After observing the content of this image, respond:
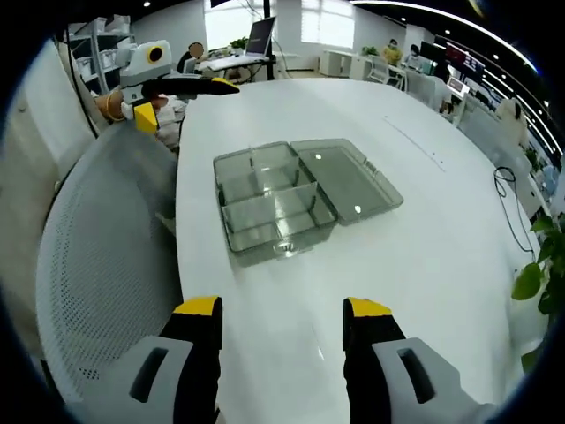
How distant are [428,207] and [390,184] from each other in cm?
10.3

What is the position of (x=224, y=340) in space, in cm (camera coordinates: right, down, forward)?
(-6.1, 13.0, 15.7)

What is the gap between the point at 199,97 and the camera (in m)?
0.60

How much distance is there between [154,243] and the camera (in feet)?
0.83

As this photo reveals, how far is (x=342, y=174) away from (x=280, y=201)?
4.27 inches

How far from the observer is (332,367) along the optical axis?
0.454ft

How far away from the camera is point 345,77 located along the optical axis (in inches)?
138.17

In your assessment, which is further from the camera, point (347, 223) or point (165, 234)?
point (165, 234)

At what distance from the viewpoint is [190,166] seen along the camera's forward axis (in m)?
0.32

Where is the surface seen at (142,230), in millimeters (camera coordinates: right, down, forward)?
(-227, 24, 238)

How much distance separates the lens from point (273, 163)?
30.1cm

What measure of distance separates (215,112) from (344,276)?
0.54m

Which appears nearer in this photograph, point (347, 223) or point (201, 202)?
point (347, 223)

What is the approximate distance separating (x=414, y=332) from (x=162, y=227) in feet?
1.40

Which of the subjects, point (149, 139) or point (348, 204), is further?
point (149, 139)

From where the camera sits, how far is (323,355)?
0.15 metres

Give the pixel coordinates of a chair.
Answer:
(98,266)

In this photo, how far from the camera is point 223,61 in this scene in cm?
73.7
